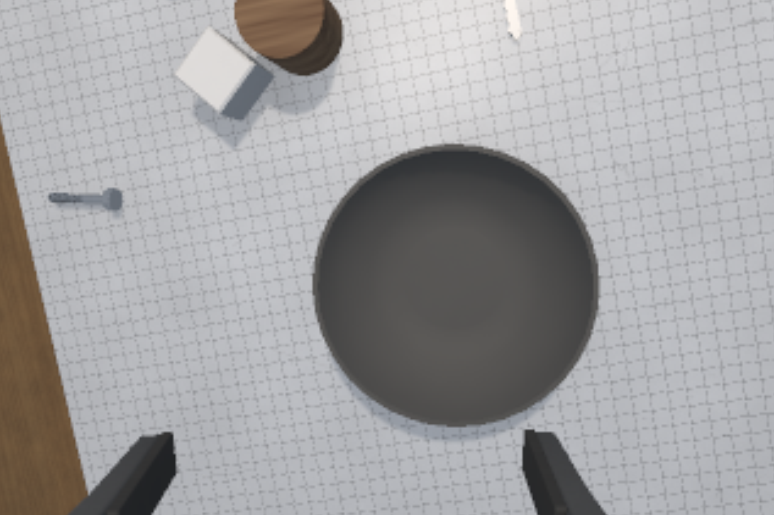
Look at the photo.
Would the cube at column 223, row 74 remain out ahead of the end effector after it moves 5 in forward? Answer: yes
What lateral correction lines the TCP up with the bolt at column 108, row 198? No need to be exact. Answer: left: 7 in
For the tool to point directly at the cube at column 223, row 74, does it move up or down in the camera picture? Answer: up
